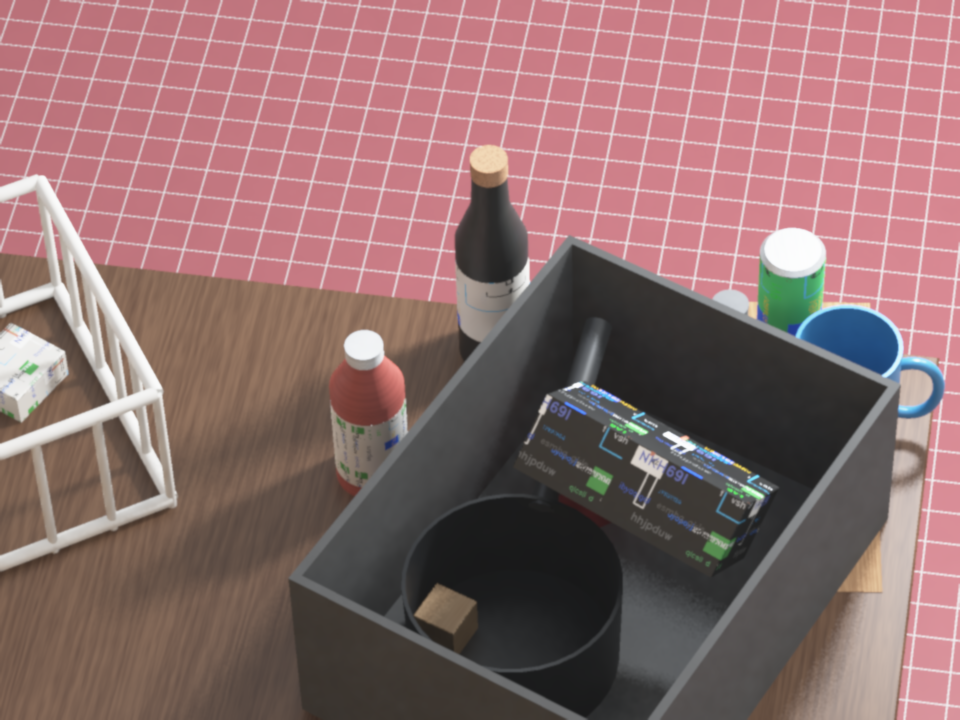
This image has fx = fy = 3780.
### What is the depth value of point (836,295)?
4.03 m

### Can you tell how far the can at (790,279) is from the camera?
3.04 m

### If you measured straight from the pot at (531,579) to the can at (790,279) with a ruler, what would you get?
0.32 m

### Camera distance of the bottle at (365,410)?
2.98 m

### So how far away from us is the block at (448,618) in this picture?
2.94 m

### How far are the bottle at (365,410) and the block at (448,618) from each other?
0.18 m

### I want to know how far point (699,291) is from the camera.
4.04 m

